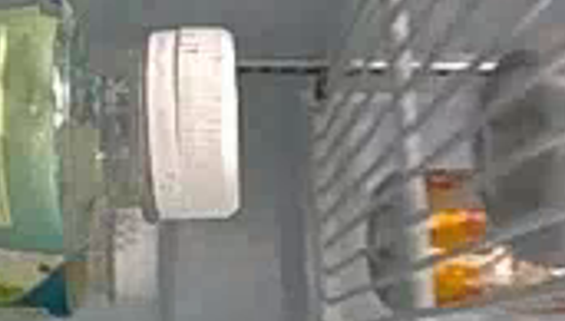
From the viewpoint of this photo, the point at column 540, row 137 is nineteen centimetres away.
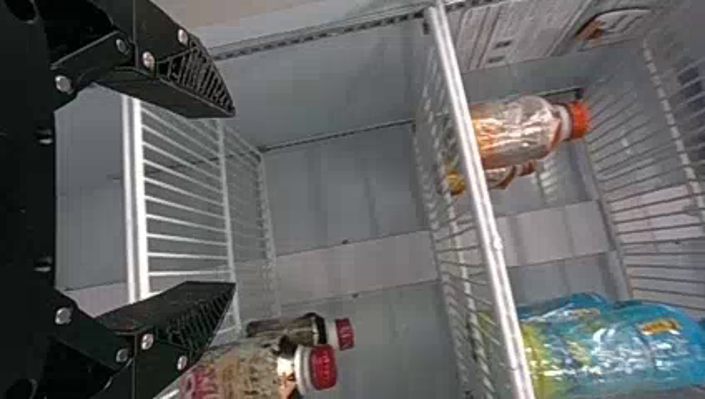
From the viewpoint of this photo, the point at column 273, row 45 is thirty-seven centimetres away.
